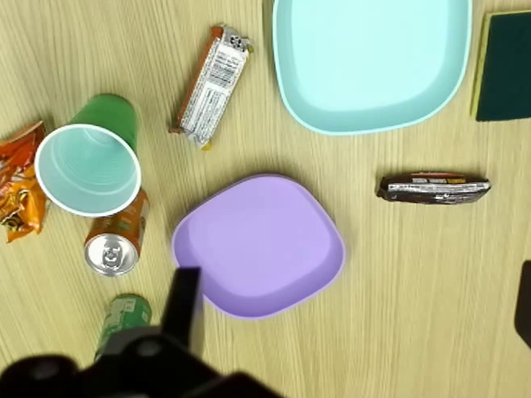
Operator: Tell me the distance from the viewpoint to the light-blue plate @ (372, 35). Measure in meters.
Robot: 0.581 meters.
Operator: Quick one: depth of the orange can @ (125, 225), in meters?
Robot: 0.594 meters.
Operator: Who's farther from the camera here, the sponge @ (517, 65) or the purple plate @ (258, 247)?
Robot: The purple plate.
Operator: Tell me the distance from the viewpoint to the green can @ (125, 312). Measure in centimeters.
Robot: 72.1 centimeters.
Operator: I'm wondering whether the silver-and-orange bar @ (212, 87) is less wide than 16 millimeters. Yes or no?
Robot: No.
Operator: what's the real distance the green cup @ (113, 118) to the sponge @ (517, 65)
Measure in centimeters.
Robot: 40.2 centimeters.
